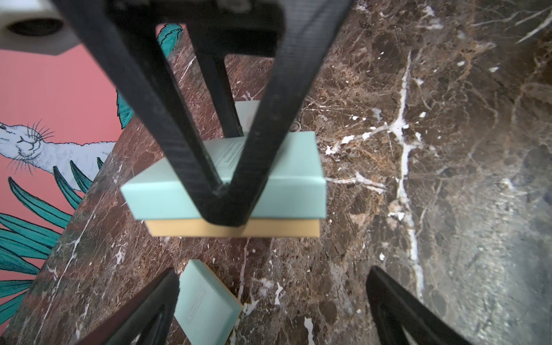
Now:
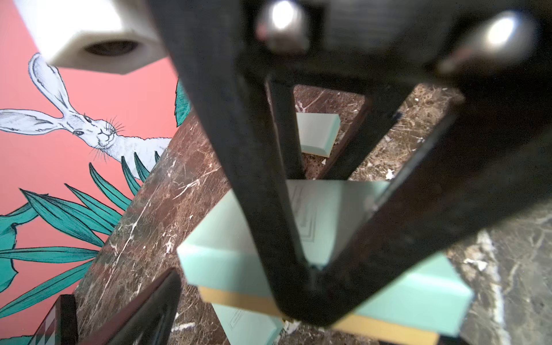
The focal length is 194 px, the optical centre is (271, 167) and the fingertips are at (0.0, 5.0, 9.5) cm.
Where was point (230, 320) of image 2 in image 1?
[187, 315]
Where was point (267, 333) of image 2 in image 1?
[224, 317]
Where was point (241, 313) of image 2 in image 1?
[197, 305]
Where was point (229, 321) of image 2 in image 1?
[186, 316]
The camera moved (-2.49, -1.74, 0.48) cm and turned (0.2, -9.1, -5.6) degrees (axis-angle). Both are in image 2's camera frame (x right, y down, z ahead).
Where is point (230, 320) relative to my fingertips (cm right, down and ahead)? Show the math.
In image 1: (187, 315)
Lens distortion: small
Without the rotation = (187, 315) rotated by (-0.2, 9.1, 5.6) degrees = (208, 300)
Parallax in x = 208 - 230 = -22 px
Pixels from centre = 208 - 271 = -63 px
Depth = (focal length * move right - pixels from centre * move ahead) / parallax = (194 * (-2.49) - (-63) * 0.48) / (-22) = (-483.06 - (-30.24)) / (-22) = -452.82 / (-22) = 20.6 cm
Right of the camera ≈ -4.3 cm
Down from the camera ≈ 15.3 cm
From the fingertips = (right, down, depth) - fingertips = (-4.3, 15.3, 20.6) - (0.0, 5.0, 9.5) = (-4.3, 10.3, 11.1) cm
Between the fingers? no
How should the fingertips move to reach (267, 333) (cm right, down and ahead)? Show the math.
In image 1: (224, 317)
Lens distortion: small
Without the rotation = (224, 317) rotated by (-0.2, 9.1, 5.6) degrees = (242, 310)
Parallax in x = 242 - 267 = -25 px
Pixels from centre = 242 - 271 = -29 px
Depth = (focal length * move right - pixels from centre * move ahead) / parallax = (194 * (-2.49) - (-29) * 0.48) / (-25) = (-483.06 - (-13.92)) / (-25) = -469.14 / (-25) = 18.8 cm
Right of the camera ≈ -0.4 cm
Down from the camera ≈ 15.1 cm
From the fingertips = (right, down, depth) - fingertips = (-0.4, 15.1, 18.8) - (0.0, 5.0, 9.5) = (-0.4, 10.1, 9.3) cm
Between the fingers? no
